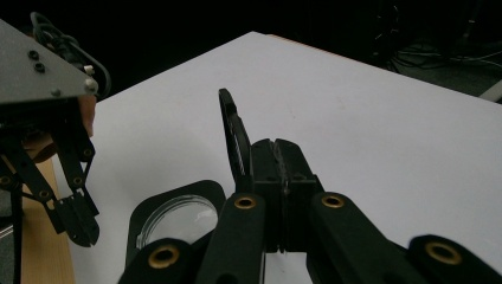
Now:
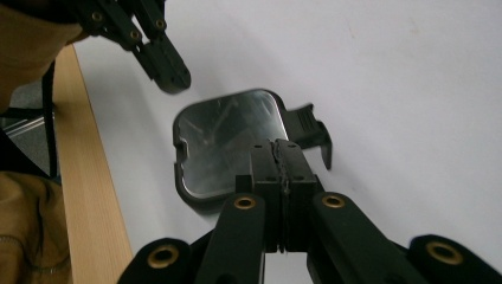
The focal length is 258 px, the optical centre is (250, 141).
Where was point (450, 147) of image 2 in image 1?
[385, 201]
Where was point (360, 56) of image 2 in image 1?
[301, 132]
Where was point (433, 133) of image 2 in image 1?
[370, 190]
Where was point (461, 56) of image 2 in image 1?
[380, 122]
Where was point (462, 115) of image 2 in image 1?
[390, 171]
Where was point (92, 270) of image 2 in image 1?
out of view
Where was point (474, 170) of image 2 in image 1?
[408, 219]
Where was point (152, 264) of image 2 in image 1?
on the gripper
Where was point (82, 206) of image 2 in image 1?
out of view
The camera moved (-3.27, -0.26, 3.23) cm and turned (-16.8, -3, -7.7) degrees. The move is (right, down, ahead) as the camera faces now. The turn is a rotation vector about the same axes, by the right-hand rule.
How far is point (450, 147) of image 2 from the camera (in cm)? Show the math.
In image 1: (385, 201)
Lens distortion: small
Corrected for the turn = (385, 201) rotated by (16.8, 3, 7.7) degrees = (393, 143)
Shift in x = 393 - 450 = -57 px
Pixels from centre = 393 - 250 = 143 px
Depth = (focal length * move right - pixels from centre * move ahead) / shift = (258 * (-3.27) - 143 * 3.23) / (-57) = (-843.66 - 461.89) / (-57) = -1305.55 / (-57) = 22.9 cm
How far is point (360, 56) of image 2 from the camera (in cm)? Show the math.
In image 1: (301, 132)
Lens distortion: small
Corrected for the turn = (301, 132) rotated by (16.8, 3, 7.7) degrees = (324, 61)
Shift in x = 324 - 360 = -36 px
Pixels from centre = 324 - 250 = 74 px
Depth = (focal length * move right - pixels from centre * move ahead) / shift = (258 * (-3.27) - 74 * 3.23) / (-36) = (-843.66 - 239.02) / (-36) = -1082.68 / (-36) = 30.1 cm
